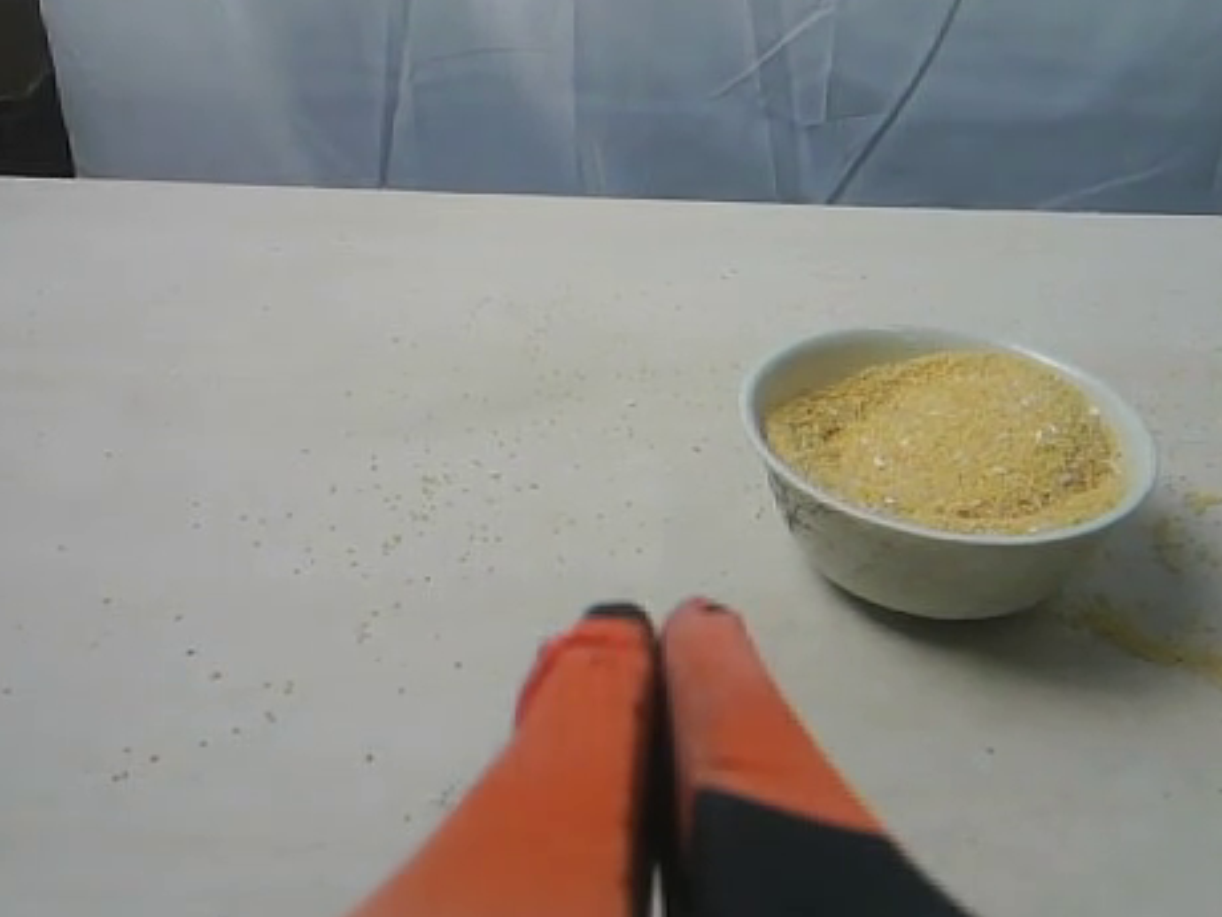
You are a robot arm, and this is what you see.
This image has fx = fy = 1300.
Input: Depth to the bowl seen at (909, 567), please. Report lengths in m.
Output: It's about 0.367 m away.
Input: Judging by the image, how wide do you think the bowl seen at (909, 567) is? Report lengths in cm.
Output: Around 11.4 cm, I'd say.
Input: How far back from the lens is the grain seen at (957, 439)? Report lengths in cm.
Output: Somewhere near 41.4 cm.
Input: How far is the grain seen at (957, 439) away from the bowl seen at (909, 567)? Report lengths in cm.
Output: About 6.2 cm.
